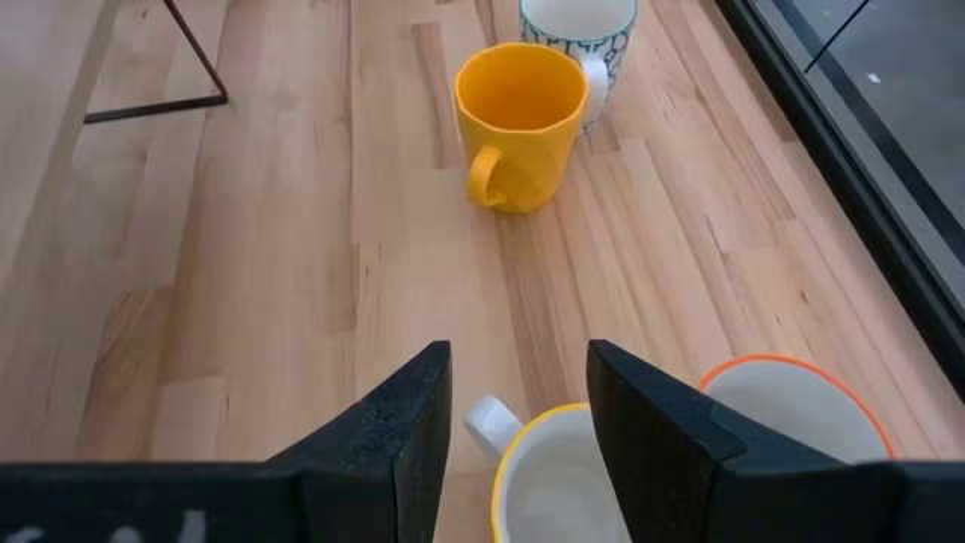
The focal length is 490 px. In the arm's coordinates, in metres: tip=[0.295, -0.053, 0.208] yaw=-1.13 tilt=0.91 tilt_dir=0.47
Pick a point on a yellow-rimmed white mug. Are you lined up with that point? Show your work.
Yellow-rimmed white mug: at (554, 504)
Going straight down, the gripper lands at: (518, 457)
Offset right in the image ≈ 0.019 m
Offset up in the image ≈ -0.010 m
Image right, in the arm's axes = (cos(yaw), sin(yaw)) = (cos(-1.13), sin(-1.13)) = (0.427, -0.904)
Image up, in the arm's axes = (-sin(yaw), cos(yaw)) = (0.904, 0.427)
Move = offset right · image right + offset up · image up = 0.019 · (0.427, -0.904) + (-0.010) · (0.904, 0.427) = (-0.001, -0.021) m
Goal = tip + move = (0.295, -0.053) + (-0.001, -0.021) = (0.294, -0.074) m
Distance to move = √((-0.001)² + (-0.021)²) = 0.021 m
Lined up (within 0.02 m)? 0.021 ≥ 0.02, so no
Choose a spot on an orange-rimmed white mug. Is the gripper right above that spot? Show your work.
Orange-rimmed white mug: at (769, 385)
Going straight down, the gripper lands at: (518, 457)
Offset right in the image ≈ 0.119 m
Offset up in the image ≈ 0.034 m
Image right, in the arm's axes = (cos(yaw), sin(yaw)) = (cos(-1.13), sin(-1.13)) = (0.427, -0.904)
Image up, in the arm's axes = (-sin(yaw), cos(yaw)) = (0.904, 0.427)
Move = offset right · image right + offset up · image up = 0.119 · (0.427, -0.904) + 0.034 · (0.904, 0.427) = (0.082, -0.093) m
Goal = tip + move = (0.295, -0.053) + (0.082, -0.093) = (0.377, -0.146) m
Distance to move = √(0.082² + (-0.093)²) = 0.124 m
Lined up (within 0.02 m)? 0.124 ≥ 0.02, so no
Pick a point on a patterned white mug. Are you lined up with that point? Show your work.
Patterned white mug: at (584, 27)
Going straight down, the gripper lands at: (518, 457)
Offset right in the image ≈ 0.056 m
Offset up in the image ≈ 0.288 m
Image right, in the arm's axes = (cos(yaw), sin(yaw)) = (cos(-1.13), sin(-1.13)) = (0.427, -0.904)
Image up, in the arm's axes = (-sin(yaw), cos(yaw)) = (0.904, 0.427)
Move = offset right · image right + offset up · image up = 0.056 · (0.427, -0.904) + 0.288 · (0.904, 0.427) = (0.284, 0.072) m
Goal = tip + move = (0.295, -0.053) + (0.284, 0.072) = (0.579, 0.019) m
Distance to move = √(0.284² + 0.072²) = 0.293 m
Lined up (within 0.02 m)? 0.293 ≥ 0.02, so no
